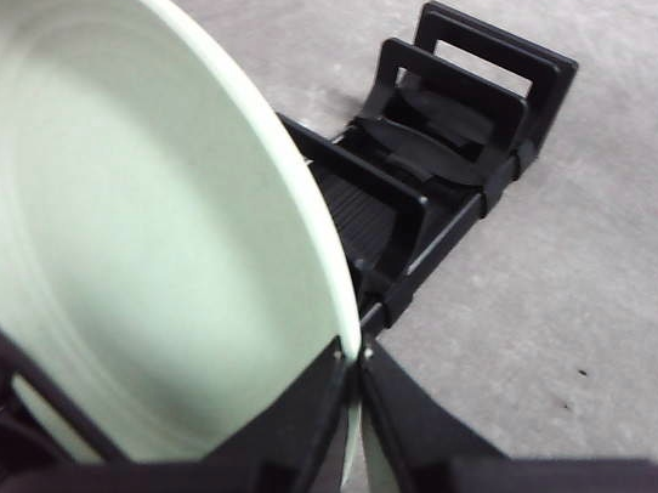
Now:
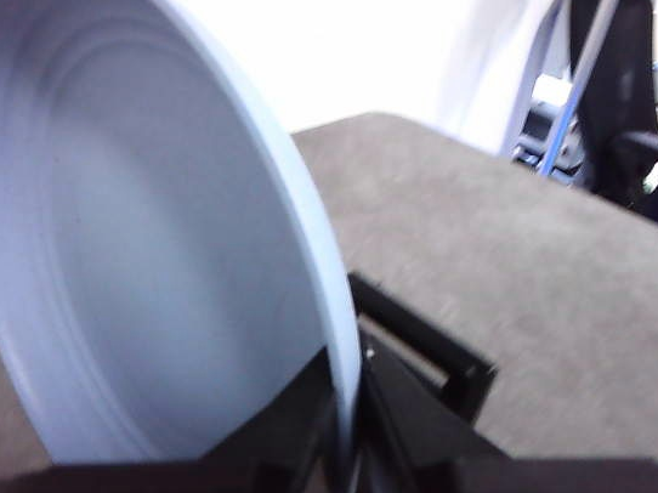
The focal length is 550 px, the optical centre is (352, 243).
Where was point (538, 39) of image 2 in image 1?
out of view
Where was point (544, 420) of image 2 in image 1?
[604, 130]
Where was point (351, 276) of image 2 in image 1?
[426, 5]
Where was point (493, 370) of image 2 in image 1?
[575, 66]
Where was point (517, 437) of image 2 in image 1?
[583, 144]
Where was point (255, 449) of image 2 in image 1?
on the gripper
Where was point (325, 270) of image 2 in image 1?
moved
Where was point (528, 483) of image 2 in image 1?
on the gripper
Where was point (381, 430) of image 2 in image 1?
on the gripper
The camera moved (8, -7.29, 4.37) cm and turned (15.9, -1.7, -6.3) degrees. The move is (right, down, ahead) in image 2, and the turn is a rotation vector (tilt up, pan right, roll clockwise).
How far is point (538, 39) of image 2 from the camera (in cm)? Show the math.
In image 1: out of view, so can't triangulate
Estimated depth ≈ 127.1 cm
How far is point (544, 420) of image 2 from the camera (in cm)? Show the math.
In image 1: (604, 130)
Lens distortion: small
Corrected for the turn = (604, 130) rotated by (-15.9, 1.7, 6.3) degrees = (624, 313)
Shift in y = 313 - 420 = -107 px
Pixels from centre = 313 - 243 = 70 px
Depth = (focal length · move down - pixels from centre · move ahead) / shift = (550 · (-7.29) - 70 · 4.37) / (-107) = (-4009.5 - 305.9) / (-107) = -4315.4 / (-107) = 40.3 cm
